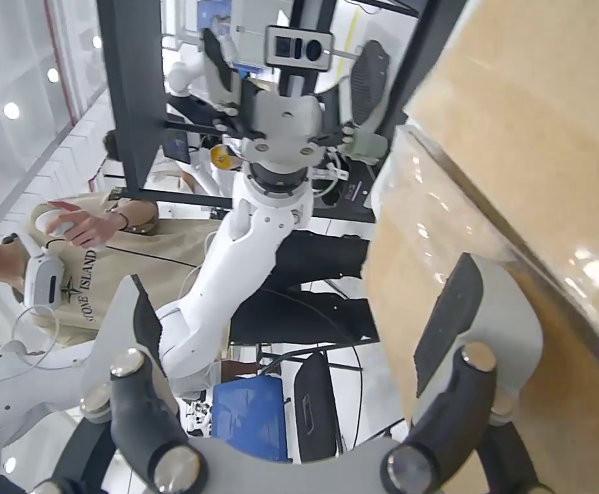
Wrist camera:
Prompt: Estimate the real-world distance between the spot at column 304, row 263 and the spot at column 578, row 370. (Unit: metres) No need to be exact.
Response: Best guess: 0.79 metres.

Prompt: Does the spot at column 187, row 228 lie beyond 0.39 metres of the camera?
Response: Yep.

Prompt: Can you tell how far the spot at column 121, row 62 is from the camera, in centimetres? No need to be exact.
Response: Close to 49 centimetres.

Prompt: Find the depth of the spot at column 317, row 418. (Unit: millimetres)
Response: Estimated at 1147 millimetres.

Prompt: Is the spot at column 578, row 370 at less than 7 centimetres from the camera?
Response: Nope.

